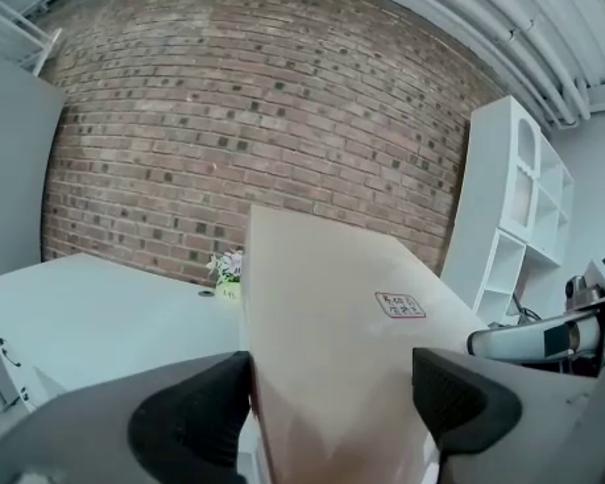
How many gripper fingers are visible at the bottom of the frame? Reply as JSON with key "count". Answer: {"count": 2}
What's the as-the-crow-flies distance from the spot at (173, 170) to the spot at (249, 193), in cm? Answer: Around 33.0 centimeters.
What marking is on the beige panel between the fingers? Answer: It has handwritten-looking characters inside a red rectangular outline.
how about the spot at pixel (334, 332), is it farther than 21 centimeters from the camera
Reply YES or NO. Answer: NO.
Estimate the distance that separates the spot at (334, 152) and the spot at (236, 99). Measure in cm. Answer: Around 45.4 centimeters.
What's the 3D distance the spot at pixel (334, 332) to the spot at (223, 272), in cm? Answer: Around 61.1 centimeters.
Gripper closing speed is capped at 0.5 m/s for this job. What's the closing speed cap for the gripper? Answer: The gripper closing speed is capped at 0.5 m/s.
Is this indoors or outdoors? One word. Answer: Indoors
